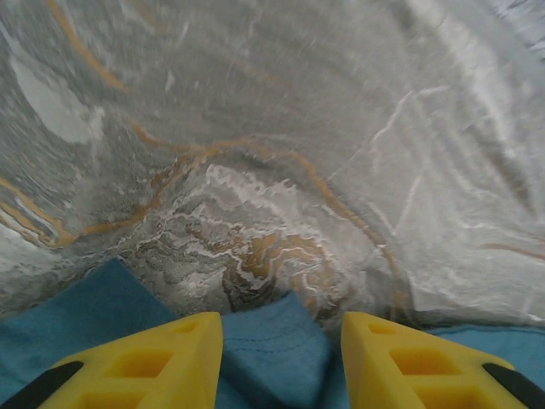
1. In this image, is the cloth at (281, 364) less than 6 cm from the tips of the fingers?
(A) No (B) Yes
B
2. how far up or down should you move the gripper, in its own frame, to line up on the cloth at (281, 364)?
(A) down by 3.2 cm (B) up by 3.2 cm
A
